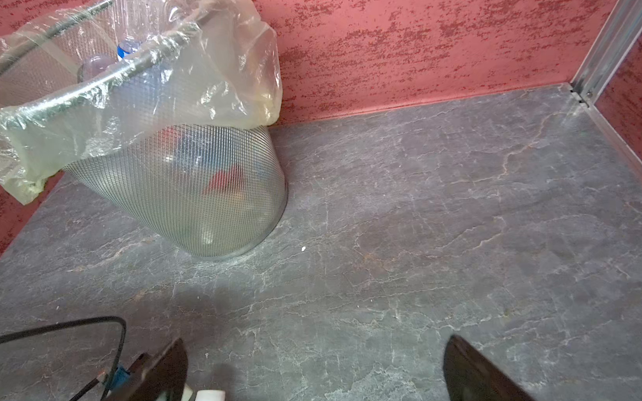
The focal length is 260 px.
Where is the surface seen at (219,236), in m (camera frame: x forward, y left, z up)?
(0.360, 0.141, -0.047)

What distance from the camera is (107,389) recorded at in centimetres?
28.5

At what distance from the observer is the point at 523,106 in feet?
1.536

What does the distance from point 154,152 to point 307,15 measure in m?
0.338

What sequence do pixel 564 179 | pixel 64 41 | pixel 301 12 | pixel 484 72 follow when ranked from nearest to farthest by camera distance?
1. pixel 64 41
2. pixel 564 179
3. pixel 301 12
4. pixel 484 72

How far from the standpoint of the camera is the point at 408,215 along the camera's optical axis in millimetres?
395

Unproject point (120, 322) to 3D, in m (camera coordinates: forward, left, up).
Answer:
(0.385, 0.303, -0.173)

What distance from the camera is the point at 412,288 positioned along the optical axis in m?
0.336

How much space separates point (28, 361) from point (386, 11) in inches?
29.45

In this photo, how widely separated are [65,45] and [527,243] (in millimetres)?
621

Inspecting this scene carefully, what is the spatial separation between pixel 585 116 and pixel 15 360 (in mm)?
955

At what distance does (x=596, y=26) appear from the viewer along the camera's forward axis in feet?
1.435

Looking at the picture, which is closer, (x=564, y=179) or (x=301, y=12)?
(x=564, y=179)

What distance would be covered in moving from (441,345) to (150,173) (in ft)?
1.147

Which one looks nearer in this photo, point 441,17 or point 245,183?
point 245,183

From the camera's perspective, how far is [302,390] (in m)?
0.296

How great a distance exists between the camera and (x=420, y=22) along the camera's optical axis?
43.6 cm

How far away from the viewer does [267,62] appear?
0.271 meters

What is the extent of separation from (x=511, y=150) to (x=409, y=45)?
23.3 centimetres

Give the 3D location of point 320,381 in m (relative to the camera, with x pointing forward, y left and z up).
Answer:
(0.297, 0.001, -0.193)

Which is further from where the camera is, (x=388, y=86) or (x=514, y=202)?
(x=388, y=86)

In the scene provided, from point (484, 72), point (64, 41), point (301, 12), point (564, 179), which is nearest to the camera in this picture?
point (64, 41)

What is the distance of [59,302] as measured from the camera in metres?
0.428
